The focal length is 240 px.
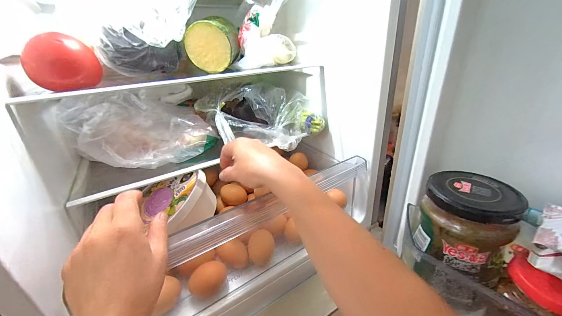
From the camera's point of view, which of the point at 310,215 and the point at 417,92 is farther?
the point at 417,92

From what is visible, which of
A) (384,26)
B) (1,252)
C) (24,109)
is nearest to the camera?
(1,252)

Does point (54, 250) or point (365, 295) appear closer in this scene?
point (365, 295)

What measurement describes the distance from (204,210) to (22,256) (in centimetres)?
21.7

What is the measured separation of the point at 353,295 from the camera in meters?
0.23

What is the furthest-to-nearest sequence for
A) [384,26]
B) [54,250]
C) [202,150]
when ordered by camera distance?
[202,150], [384,26], [54,250]

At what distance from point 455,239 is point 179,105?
1.603 feet

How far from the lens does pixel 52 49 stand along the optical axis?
0.26 meters

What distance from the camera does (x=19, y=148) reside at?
0.800ft

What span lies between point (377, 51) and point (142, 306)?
42.8 centimetres

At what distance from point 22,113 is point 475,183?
0.52 m

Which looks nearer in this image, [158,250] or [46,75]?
[158,250]

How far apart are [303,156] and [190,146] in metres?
0.23

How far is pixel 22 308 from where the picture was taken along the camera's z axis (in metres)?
0.21

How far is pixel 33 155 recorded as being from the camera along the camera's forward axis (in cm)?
27.1

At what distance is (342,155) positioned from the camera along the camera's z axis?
1.572 feet

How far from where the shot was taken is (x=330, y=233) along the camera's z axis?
244mm

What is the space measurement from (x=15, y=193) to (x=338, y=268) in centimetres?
31.6

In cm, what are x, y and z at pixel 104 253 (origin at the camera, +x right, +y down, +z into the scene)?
(-15.1, 8.2, 20.2)

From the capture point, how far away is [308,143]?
1.812ft

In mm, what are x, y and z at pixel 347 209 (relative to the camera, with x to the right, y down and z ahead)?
(138, 107, 490)

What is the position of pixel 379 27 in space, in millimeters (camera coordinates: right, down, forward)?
(147, -195, 353)

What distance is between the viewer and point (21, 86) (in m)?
0.30
